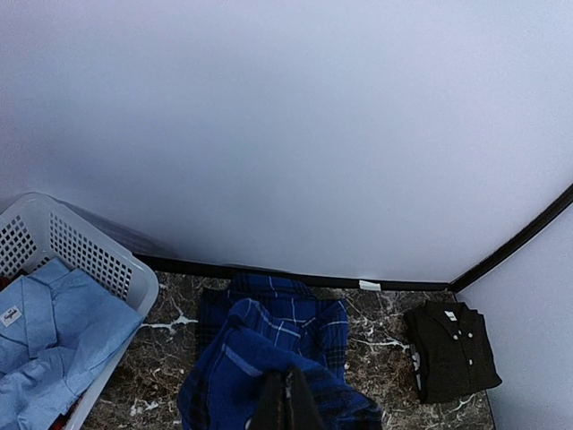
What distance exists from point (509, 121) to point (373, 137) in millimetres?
253

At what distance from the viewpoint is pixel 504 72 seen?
314 millimetres

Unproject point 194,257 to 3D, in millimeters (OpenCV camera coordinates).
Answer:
(-152, 75, 542)

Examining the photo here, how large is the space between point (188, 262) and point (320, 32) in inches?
17.18

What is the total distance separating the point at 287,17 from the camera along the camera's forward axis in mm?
257

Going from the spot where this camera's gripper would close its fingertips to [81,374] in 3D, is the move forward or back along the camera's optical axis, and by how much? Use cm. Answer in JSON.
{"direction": "forward", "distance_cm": 15.4}

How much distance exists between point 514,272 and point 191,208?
2.816 ft

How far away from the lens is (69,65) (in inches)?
9.80

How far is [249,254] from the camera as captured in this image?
1.827 ft

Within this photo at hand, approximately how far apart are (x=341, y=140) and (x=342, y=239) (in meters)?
0.230

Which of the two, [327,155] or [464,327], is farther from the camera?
[464,327]

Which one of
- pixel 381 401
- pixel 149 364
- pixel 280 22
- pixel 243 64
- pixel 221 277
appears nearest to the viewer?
pixel 381 401

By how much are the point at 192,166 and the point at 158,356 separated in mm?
285

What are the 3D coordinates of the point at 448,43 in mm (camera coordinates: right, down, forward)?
(201, -204, 285)

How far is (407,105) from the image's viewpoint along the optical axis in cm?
35.2

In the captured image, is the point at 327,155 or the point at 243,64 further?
the point at 327,155

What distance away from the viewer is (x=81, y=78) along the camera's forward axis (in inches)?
10.38

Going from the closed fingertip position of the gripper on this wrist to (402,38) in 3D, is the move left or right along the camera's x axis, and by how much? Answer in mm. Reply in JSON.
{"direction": "right", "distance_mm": 134}

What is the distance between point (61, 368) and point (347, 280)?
23.00 inches

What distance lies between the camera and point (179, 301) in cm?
47.8

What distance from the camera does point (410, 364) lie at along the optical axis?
0.577m

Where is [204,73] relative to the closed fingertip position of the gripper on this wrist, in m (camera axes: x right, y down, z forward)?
(-0.080, -0.203, 0.199)

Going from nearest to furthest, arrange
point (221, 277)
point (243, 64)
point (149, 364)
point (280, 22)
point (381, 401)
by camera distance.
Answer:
point (381, 401) → point (280, 22) → point (243, 64) → point (149, 364) → point (221, 277)

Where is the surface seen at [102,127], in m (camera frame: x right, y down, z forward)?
(-0.211, -0.106, 0.317)

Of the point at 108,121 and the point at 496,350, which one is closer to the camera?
the point at 108,121

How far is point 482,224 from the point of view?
0.610 m

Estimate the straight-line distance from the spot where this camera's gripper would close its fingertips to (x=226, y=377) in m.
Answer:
0.021
